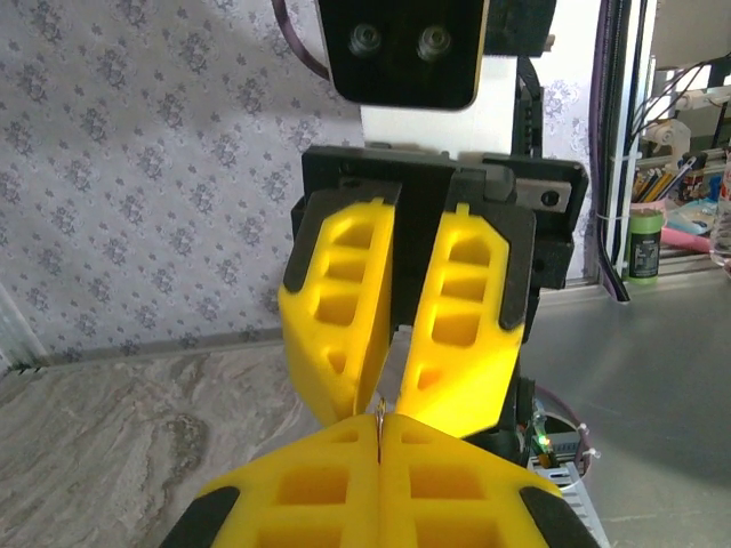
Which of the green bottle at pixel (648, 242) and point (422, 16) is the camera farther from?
the green bottle at pixel (648, 242)
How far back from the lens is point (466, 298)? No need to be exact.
117mm
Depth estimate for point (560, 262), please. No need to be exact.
154mm
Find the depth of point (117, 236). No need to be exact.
715mm
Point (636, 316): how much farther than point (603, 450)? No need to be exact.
170mm
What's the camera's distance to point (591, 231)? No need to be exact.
684mm
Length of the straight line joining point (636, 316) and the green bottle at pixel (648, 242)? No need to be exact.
116mm
